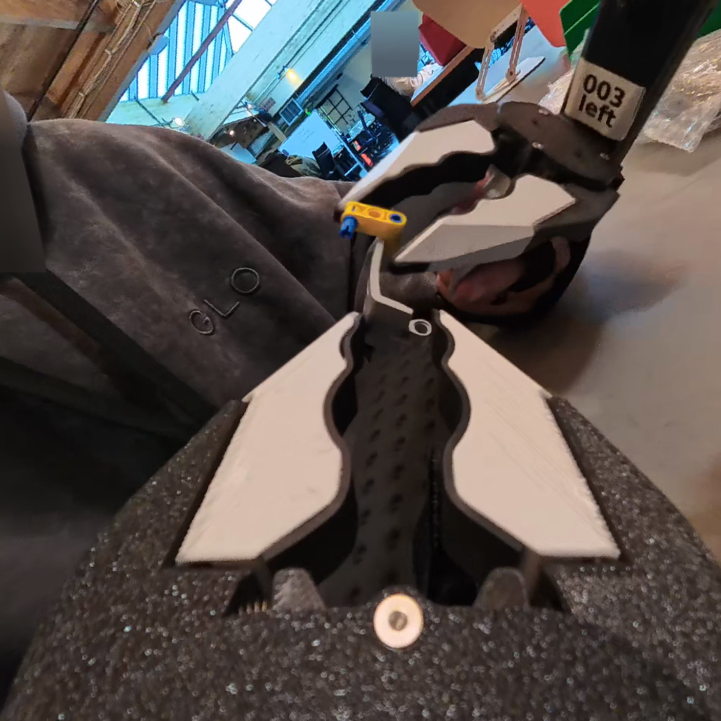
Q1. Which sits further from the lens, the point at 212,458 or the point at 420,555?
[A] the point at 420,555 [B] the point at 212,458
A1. [A] the point at 420,555

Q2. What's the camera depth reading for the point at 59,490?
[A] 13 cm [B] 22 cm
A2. [B] 22 cm

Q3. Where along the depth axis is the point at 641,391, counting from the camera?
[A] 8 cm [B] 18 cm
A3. [B] 18 cm

